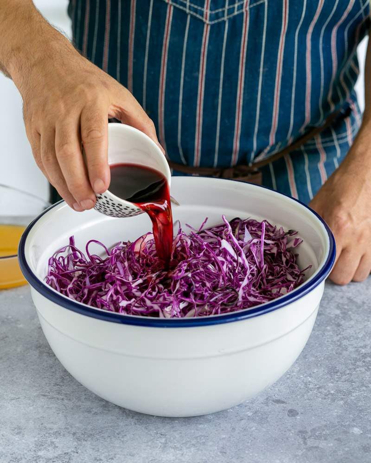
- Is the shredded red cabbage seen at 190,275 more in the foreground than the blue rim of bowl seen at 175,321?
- no
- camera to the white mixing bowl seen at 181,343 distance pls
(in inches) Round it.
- ~29 in
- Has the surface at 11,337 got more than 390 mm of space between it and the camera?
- yes
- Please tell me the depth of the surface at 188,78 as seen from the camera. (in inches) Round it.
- ~45 in
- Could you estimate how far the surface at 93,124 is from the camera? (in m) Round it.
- ~0.80 m
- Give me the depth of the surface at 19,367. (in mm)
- ~883 mm
